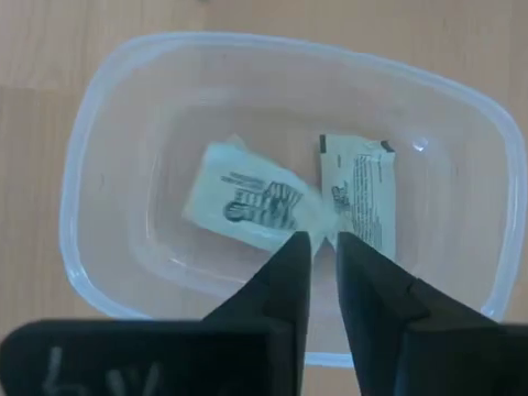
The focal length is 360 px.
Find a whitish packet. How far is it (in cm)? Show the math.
Pixel: (359, 186)
Opposite edges: (322, 196), (394, 196)
Span in pixels = 394 - 322 = 72 px
True span ≈ 3.0 cm
Distance from the camera = focal length * true span / span in pixels = 360 * 3.0 / 72 = 15.0 cm
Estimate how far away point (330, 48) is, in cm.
15.7
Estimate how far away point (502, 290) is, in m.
0.157
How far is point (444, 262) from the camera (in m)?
0.158
